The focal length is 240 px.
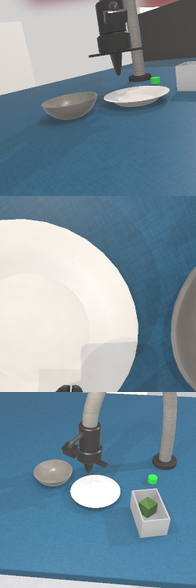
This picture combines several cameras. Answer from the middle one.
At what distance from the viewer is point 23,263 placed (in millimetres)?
175

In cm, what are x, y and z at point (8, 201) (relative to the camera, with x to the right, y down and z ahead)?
(-6.4, -6.5, 17.5)

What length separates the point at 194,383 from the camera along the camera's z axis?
0.16m

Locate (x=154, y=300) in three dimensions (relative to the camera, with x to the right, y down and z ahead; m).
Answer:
(0.046, 0.006, 0.194)

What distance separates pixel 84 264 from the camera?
0.17m

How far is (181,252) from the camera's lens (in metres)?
0.19

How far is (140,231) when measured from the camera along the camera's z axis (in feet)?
0.60

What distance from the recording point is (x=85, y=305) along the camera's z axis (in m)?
0.19

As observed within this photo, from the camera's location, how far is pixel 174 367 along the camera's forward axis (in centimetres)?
20.6

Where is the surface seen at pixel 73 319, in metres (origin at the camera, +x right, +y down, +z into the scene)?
(-0.020, 0.022, 0.188)

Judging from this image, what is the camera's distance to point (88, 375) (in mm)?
191

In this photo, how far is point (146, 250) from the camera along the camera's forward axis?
187 millimetres
